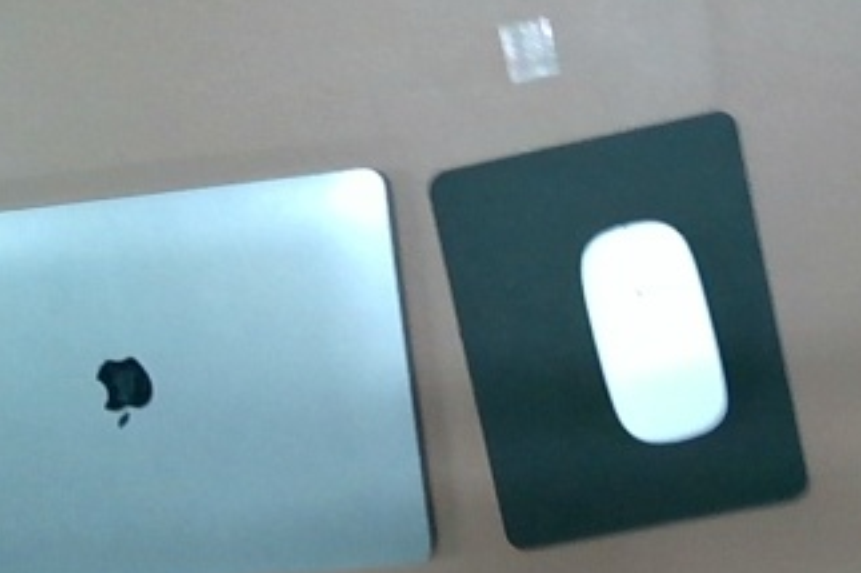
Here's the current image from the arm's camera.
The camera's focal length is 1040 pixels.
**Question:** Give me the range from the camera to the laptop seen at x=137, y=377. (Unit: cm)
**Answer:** approximately 55.1 centimeters

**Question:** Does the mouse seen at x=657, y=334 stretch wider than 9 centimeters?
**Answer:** nope

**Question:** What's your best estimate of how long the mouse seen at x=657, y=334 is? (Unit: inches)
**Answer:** approximately 4.6 inches

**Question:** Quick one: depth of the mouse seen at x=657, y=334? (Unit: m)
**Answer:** approximately 0.538 meters

